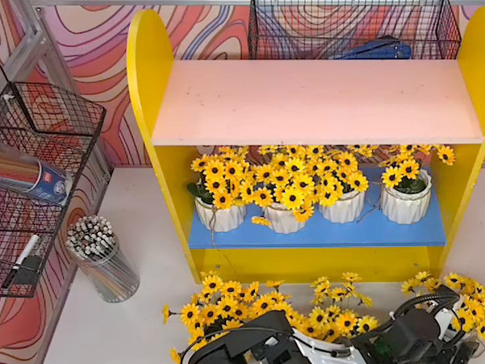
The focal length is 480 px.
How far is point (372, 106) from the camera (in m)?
0.743
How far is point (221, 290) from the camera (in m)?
0.817
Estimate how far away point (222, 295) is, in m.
0.808
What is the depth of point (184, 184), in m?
0.852
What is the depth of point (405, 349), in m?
0.706
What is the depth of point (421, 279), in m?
0.902
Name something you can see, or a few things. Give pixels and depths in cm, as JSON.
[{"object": "blue object in rear basket", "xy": [386, 48], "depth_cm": 90.4}]
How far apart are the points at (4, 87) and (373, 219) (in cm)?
69.2
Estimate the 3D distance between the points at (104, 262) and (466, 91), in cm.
70.3
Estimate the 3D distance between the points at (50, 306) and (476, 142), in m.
0.902
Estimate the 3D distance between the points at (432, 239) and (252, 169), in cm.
36.3
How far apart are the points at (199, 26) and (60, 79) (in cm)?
32.4
